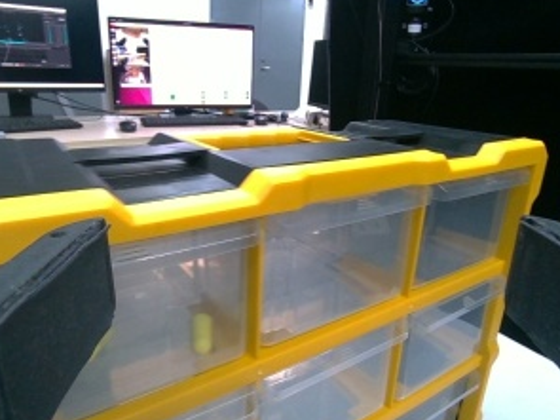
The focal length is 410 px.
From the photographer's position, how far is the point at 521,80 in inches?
45.36

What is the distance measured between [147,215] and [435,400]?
0.306 m

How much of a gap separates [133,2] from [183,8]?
1.452ft

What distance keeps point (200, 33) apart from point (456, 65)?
103.2 cm

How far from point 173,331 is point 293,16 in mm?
4833

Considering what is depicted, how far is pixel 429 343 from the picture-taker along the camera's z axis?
325 millimetres

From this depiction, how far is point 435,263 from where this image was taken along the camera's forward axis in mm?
301

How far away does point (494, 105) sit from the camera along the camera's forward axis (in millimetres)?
1220

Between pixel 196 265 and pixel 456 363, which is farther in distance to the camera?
pixel 456 363

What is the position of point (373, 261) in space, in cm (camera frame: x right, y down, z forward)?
(5.7, 3.2, 25.8)

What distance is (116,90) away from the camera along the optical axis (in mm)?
1644

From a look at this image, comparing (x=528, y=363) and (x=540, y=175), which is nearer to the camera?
(x=540, y=175)

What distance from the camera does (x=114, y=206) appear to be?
0.470 feet

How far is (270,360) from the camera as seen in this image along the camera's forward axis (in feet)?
0.726

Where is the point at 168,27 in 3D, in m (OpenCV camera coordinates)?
(-0.460, -0.747, 1.661)

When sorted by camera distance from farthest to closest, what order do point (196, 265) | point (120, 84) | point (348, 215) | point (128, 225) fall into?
1. point (120, 84)
2. point (348, 215)
3. point (196, 265)
4. point (128, 225)

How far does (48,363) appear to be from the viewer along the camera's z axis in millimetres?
69

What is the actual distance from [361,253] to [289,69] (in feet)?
15.279

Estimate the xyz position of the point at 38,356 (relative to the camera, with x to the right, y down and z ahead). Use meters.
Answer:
(-0.040, 0.024, 0.066)

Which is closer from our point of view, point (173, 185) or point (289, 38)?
point (173, 185)

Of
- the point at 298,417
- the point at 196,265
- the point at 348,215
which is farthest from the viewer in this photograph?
the point at 298,417

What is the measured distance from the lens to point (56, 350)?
0.234ft

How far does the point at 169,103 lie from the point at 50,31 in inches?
19.86
